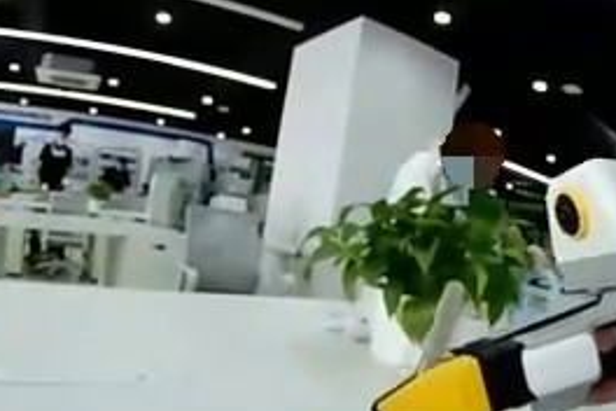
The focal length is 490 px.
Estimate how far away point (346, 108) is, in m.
3.00
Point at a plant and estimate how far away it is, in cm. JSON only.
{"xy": [411, 244], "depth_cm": 75.5}
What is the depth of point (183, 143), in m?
4.83
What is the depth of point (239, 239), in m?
2.82
